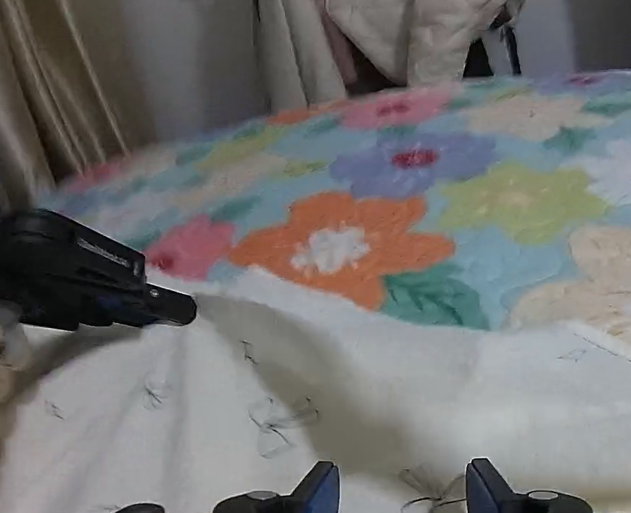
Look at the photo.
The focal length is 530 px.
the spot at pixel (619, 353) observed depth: 19.6 cm.
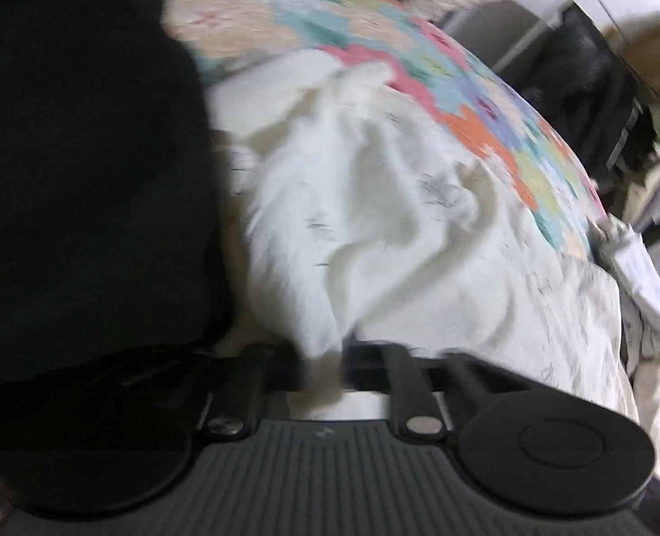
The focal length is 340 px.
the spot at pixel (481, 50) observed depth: 111.7 cm.
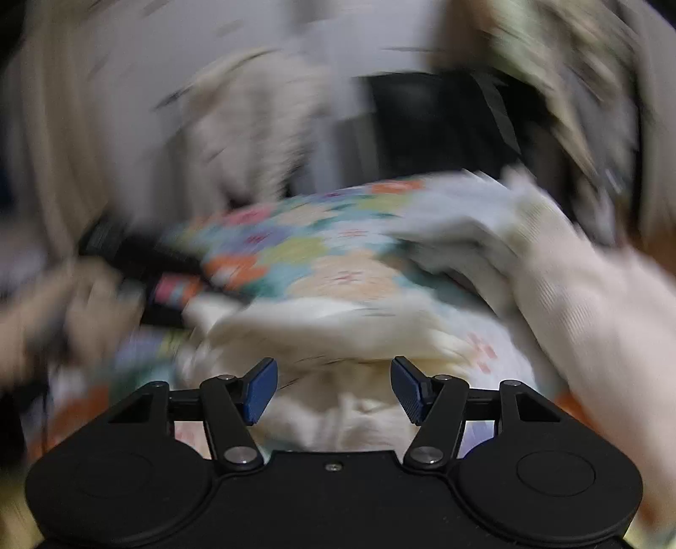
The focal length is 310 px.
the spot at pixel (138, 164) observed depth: 142.9 cm.
